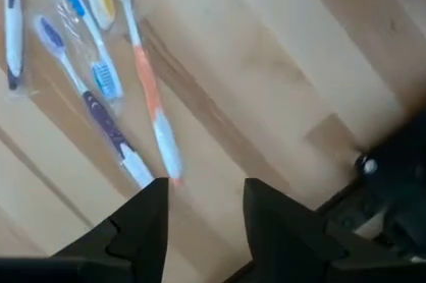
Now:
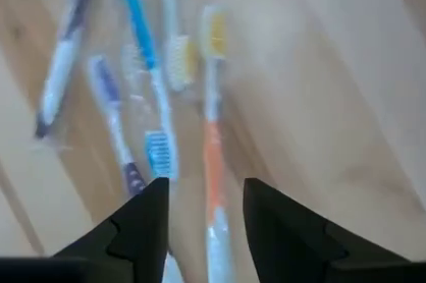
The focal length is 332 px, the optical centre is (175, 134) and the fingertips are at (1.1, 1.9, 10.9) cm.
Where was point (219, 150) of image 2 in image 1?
[147, 65]
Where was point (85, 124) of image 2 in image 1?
[43, 69]
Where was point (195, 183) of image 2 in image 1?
[135, 93]
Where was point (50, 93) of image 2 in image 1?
[11, 52]
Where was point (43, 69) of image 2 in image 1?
[1, 35]
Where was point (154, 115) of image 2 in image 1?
[93, 50]
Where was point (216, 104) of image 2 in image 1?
[137, 32]
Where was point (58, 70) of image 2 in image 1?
[12, 33]
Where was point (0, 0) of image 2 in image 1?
out of view
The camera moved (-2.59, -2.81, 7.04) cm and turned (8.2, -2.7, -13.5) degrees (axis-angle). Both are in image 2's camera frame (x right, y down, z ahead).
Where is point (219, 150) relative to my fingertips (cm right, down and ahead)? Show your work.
Match in image 1: (147, 65)
Lens distortion: small
With the camera's turn undone = (147, 65) rotated by (-8.2, 2.7, 13.5) degrees = (174, 110)
Parallax in x = 174 − 219 = -45 px
Pixels from centre = 174 − 175 = -1 px
Depth = (focal length × move right − pixels from centre × move ahead) ÷ parallax = (332 × (-2.59) − (-1) × 7.04) ÷ (-45) = (-859.88 − (-7.04)) ÷ (-45) = -852.84 ÷ (-45) = 19.0 cm
Right of the camera = (x − centre x) × depth ÷ focal length = (219 − 175) × 19.0 ÷ 332 = 2.5 cm
Down from the camera = (y − centre y) × depth ÷ focal length = (150 − 134) × 19.0 ÷ 332 = 0.9 cm
From the fingertips = (right, down, depth) − fingertips = (2.5, 0.9, 19.0) − (1.1, 1.9, 10.9) = (1.4, -1.0, 8.1) cm
Would closing now pinch that exact spot? no
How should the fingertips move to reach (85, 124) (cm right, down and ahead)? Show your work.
Match in image 1: (43, 69)
Lens distortion: small
With the camera's turn undone = (43, 69) rotated by (-8.2, 2.7, 13.5) degrees = (76, 92)
Parallax in y = 92 − 124 = -32 px
Pixels from centre = 92 − 134 = -42 px
Depth = (focal length × move down − pixels from centre × move ahead) ÷ parallax = (332 × (-2.81) − (-42) × 7.04) ÷ (-32) = (-932.92 − (-295.68)) ÷ (-32) = -637.24 ÷ (-32) = 19.9 cm
Right of the camera = (x − centre x) × depth ÷ focal length = (85 − 175) × 19.9 ÷ 332 = -5.4 cm
Down from the camera = (y − centre y) × depth ÷ focal length = (124 − 134) × 19.9 ÷ 332 = -0.6 cm
From the fingertips = (right, down, depth) − fingertips = (-5.4, -0.6, 19.9) − (1.1, 1.9, 10.9) = (-6.5, -2.5, 9.0) cm
Would closing now pinch that exact spot? no
